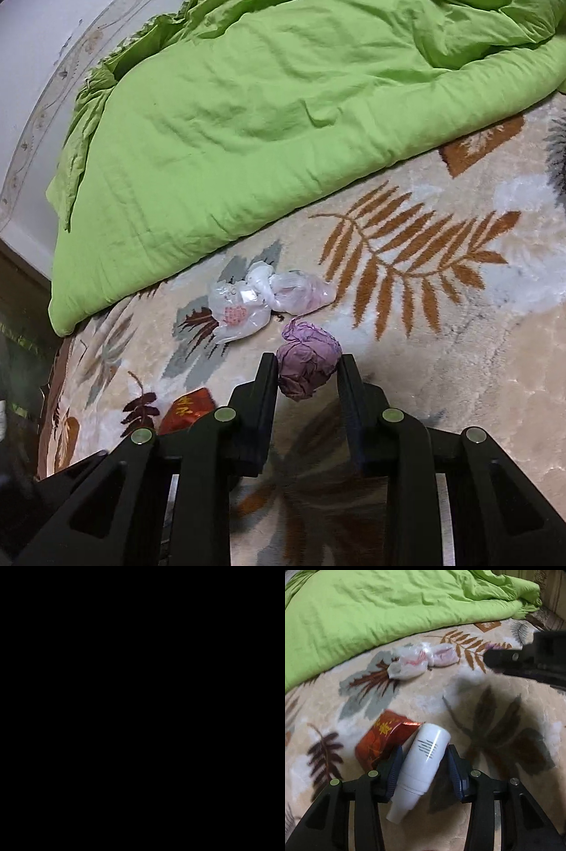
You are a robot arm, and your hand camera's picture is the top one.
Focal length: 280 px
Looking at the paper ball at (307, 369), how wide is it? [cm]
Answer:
around 2.5 centimeters
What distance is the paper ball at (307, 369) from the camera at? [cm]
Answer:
around 11.1 centimeters
